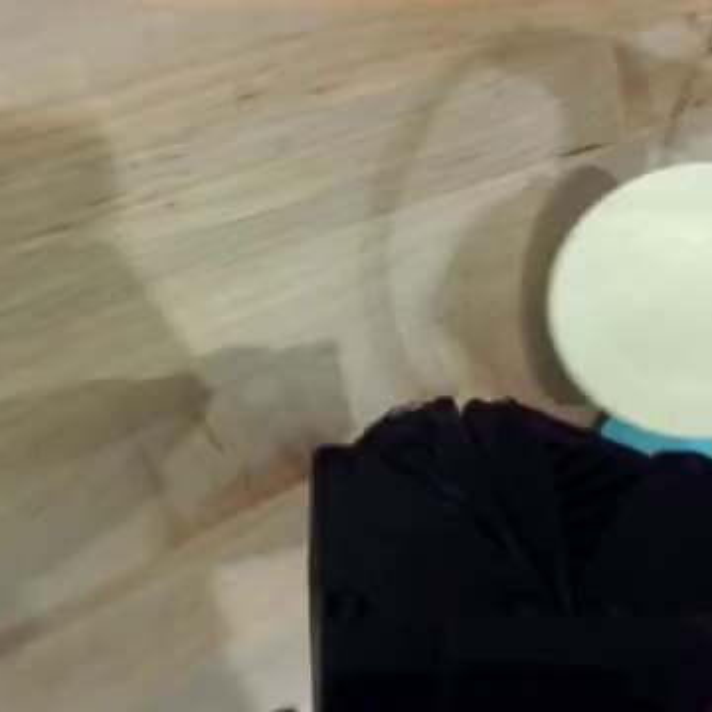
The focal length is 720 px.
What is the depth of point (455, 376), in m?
0.320
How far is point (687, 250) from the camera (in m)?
0.321
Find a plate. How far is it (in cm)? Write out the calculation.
Pixel: (707, 234)
Endpoints: (703, 165), (703, 436)
Size in pixels = 436 − 165 = 271 px
Actual size ≈ 11.9 cm
Distance from the camera = focal length × actual size / size in pixels = 720 × 11.9 / 271 = 31.6 cm
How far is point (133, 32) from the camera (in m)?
0.234
